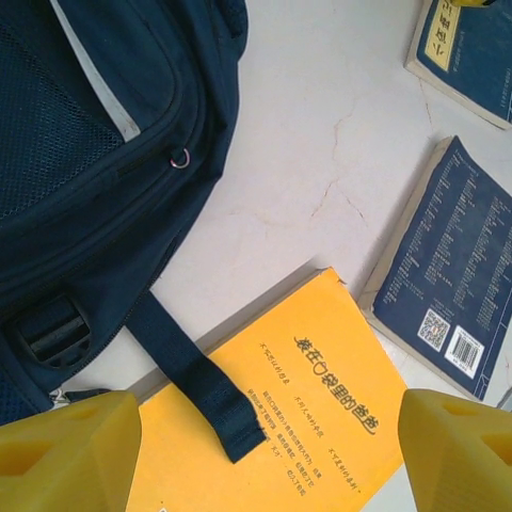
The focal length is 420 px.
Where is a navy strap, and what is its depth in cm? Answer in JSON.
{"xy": [194, 373], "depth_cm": 24.2}
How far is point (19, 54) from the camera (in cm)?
18.6
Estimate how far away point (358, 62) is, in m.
0.369
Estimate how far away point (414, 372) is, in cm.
31.6
